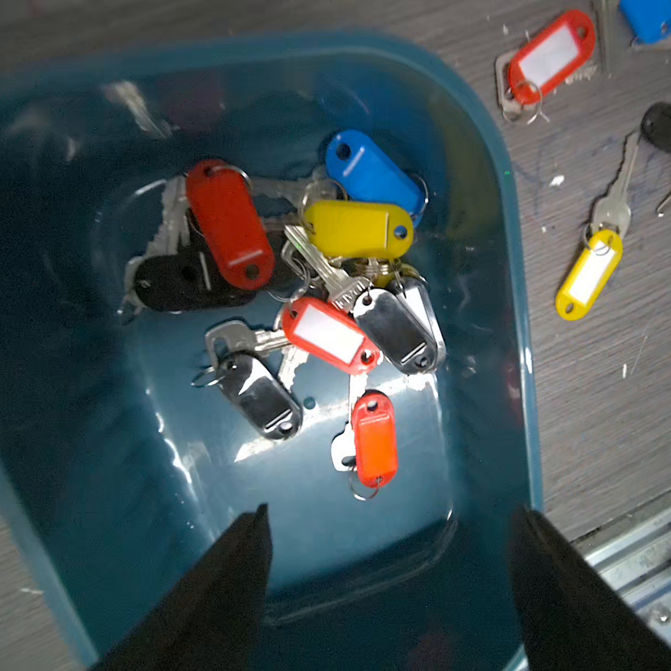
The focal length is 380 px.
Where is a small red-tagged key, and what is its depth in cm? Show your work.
Pixel: (217, 192)
Endpoints: (203, 234), (257, 214)
Span in pixels = sqrt((257 - 203)^2 + (234 - 214)^2) = 58 px
True span: about 2.2 cm
Distance = focal length * true span / span in pixels = 380 * 2.2 / 58 = 14.4 cm
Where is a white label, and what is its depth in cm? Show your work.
Pixel: (553, 54)
Endpoints: (525, 78), (573, 37)
Span in pixels = sqrt((573 - 525)^2 + (78 - 37)^2) = 63 px
True span: about 2.9 cm
Distance = focal length * true span / span in pixels = 380 * 2.9 / 63 = 17.5 cm
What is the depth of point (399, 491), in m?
0.20
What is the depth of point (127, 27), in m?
0.14
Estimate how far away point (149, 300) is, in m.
0.15
